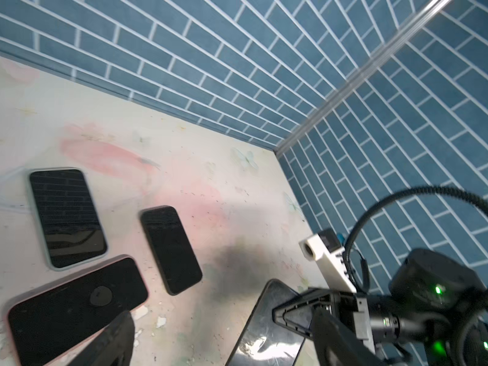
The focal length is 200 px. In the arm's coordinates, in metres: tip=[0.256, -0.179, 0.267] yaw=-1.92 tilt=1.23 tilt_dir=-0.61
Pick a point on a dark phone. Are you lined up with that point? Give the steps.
Dark phone: at (56, 319)
Spot straight below the gripper: (98, 357)
Gap right in the picture ≈ -0.060 m
Gap up in the picture ≈ 0.033 m
Picture right, in the arm's axes = (cos(yaw), sin(yaw)) = (cos(-1.92), sin(-1.92)) = (-0.342, -0.940)
Picture up, in the arm's axes = (-sin(yaw), cos(yaw)) = (0.940, -0.342)
Move = gap right · picture right + gap up · picture up = -0.060 · (-0.342, -0.940) + 0.033 · (0.940, -0.342) = (0.052, 0.045) m
Target = tip + move = (0.256, -0.179) + (0.052, 0.045) = (0.308, -0.134) m
Length of the move = √(0.052² + 0.045²) = 0.069 m
Lined up (within 0.02 m)? 0.069 ≥ 0.02, so no
